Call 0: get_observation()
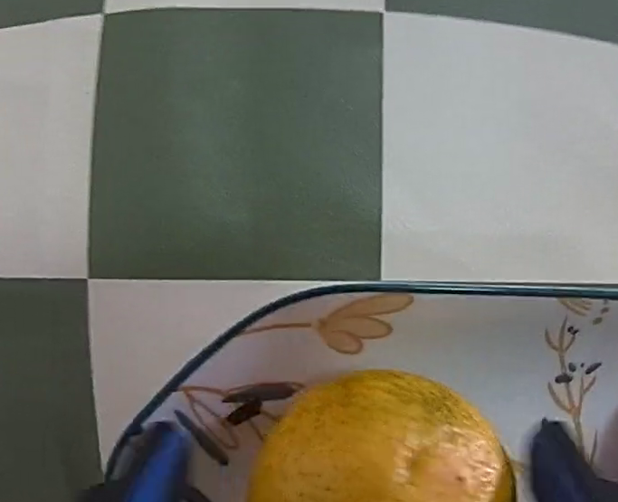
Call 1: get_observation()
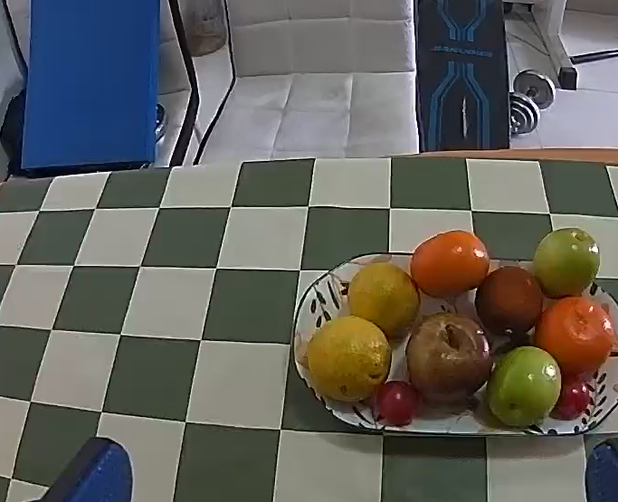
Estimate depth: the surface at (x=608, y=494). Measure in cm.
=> About 8.9 cm from the camera.
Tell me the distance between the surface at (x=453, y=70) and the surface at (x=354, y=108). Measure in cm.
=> I get 62.5 cm.
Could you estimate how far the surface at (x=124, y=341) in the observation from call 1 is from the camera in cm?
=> 46.9 cm or so.
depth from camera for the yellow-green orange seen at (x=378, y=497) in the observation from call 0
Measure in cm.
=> Estimated at 8.7 cm.
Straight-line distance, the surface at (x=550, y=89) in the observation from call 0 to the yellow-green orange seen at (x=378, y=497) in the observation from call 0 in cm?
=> About 11.9 cm.
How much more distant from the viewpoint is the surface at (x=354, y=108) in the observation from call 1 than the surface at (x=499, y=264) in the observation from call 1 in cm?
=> It's 63.3 cm farther away.
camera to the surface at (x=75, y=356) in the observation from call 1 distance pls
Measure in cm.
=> It's roughly 46.5 cm from the lens.
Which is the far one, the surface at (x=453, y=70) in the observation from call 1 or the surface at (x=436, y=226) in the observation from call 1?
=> The surface at (x=453, y=70) in the observation from call 1 is deeper.
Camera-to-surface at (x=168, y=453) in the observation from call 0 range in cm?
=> Looks like 9.8 cm.
